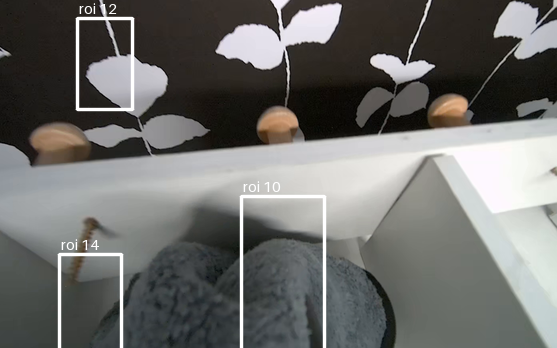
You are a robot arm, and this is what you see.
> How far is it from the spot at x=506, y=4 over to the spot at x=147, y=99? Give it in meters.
0.528 m.
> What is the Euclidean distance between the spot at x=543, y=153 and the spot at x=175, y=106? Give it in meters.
0.415 m.
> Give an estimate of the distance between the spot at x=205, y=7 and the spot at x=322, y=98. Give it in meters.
0.218 m.
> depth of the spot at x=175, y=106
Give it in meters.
0.413 m.
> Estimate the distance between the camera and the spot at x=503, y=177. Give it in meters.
0.147 m.
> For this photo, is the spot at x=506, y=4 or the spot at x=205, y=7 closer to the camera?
The spot at x=205, y=7.
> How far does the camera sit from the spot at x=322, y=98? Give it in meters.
0.442 m.
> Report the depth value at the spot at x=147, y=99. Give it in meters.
0.395 m.
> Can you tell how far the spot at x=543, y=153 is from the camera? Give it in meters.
0.136 m.
